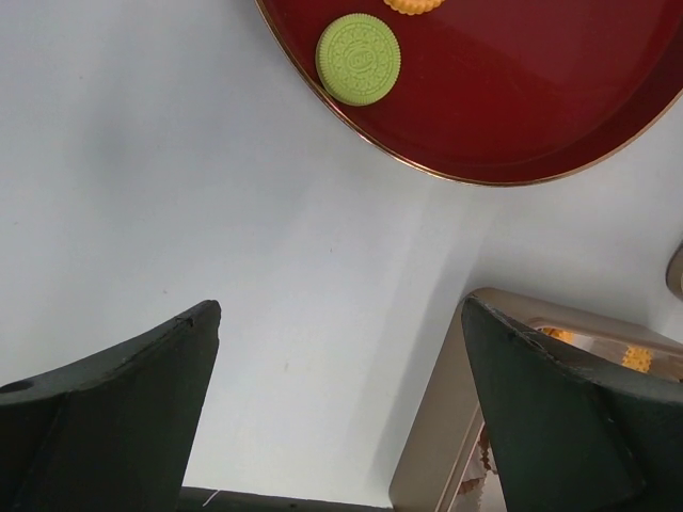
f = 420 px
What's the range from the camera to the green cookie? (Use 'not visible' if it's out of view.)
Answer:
Estimated at 0.214 m.
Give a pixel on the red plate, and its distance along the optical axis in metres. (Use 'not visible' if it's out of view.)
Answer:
(512, 96), 0.246 m
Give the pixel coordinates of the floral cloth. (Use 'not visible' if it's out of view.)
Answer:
not visible
